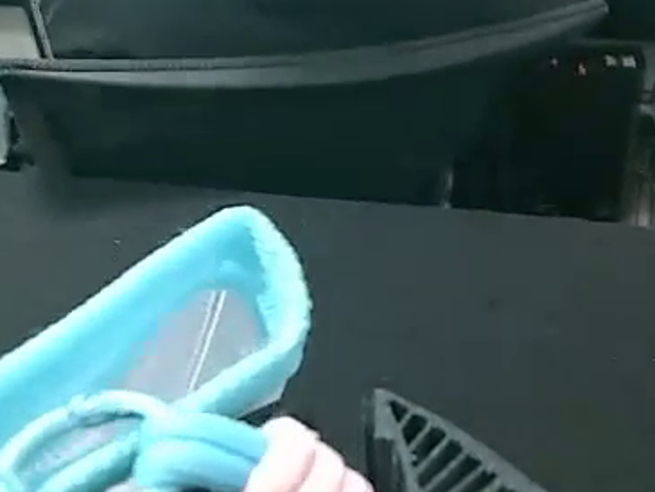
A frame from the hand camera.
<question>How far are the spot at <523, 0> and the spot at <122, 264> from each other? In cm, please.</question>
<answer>34.6 cm</answer>
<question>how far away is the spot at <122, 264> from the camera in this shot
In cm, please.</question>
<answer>44.8 cm</answer>
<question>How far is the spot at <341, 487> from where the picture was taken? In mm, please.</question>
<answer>114 mm</answer>
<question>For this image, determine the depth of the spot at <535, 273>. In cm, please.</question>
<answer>39.6 cm</answer>
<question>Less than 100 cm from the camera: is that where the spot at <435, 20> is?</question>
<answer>Yep</answer>
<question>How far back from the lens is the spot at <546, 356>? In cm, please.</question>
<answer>35.1 cm</answer>
